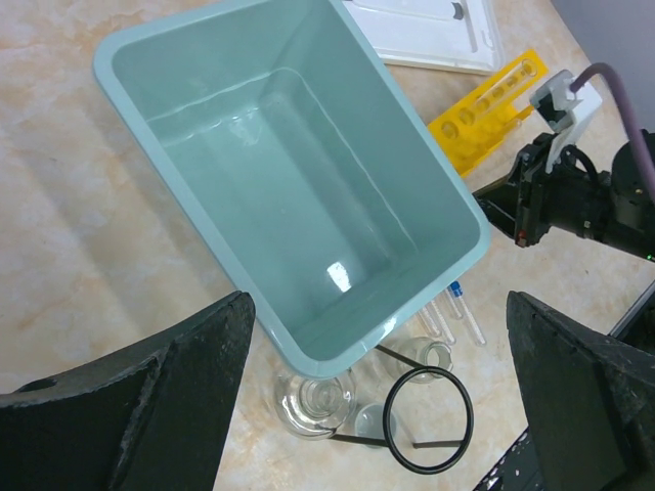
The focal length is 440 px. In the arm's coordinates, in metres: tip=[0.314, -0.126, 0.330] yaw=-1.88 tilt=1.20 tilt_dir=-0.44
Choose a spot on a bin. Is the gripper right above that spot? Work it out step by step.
Bin: at (295, 174)
Spot straight below the gripper: (294, 345)
Error right in the image ≈ 0.011 m
Error up in the image ≈ 0.198 m
Image right, in the arm's axes = (cos(yaw), sin(yaw)) = (cos(-1.88), sin(-1.88)) = (-0.304, -0.953)
Image up, in the arm's axes = (-sin(yaw), cos(yaw)) = (0.953, -0.304)
Move = error right * image right + error up * image up = 0.011 * (-0.304, -0.953) + 0.198 * (0.953, -0.304) = (0.185, -0.071) m
Goal = tip + move = (0.314, -0.126) + (0.185, -0.071) = (0.499, -0.197) m
Distance to move = sqrt(0.185^2 + (-0.071)^2) = 0.198 m
Lined up (within 0.02 m)? 0.198 >= 0.02, so no
